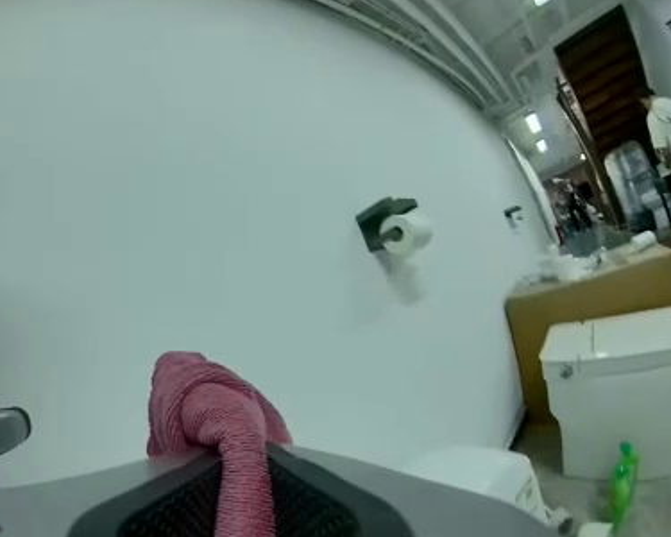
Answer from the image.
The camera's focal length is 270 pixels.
Q1. At what distance from the camera does point (x=127, y=285) appear?
A1. Approximately 0.315 metres.

Q2. Does point (x=469, y=382) or point (x=441, y=206) sit farther from the camera?
A2. Point (x=441, y=206).

Q3. Camera-to-point (x=314, y=480) range?
A3. Approximately 0.068 metres.

Q4. Find the depth of point (x=299, y=355).
A4. Approximately 0.470 metres.

Q5. Find the distance between point (x=285, y=306) and the camera.
A5. Approximately 0.485 metres.

Q6. What's the distance to point (x=296, y=324) from the camera position?
A6. Approximately 0.487 metres.

